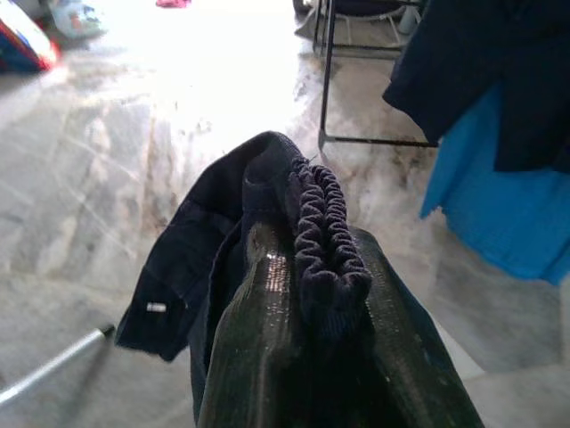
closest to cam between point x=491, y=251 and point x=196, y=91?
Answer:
point x=491, y=251
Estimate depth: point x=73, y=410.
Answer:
67.1 centimetres
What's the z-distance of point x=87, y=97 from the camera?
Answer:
135.8 centimetres
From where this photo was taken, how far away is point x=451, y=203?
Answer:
93.4 centimetres
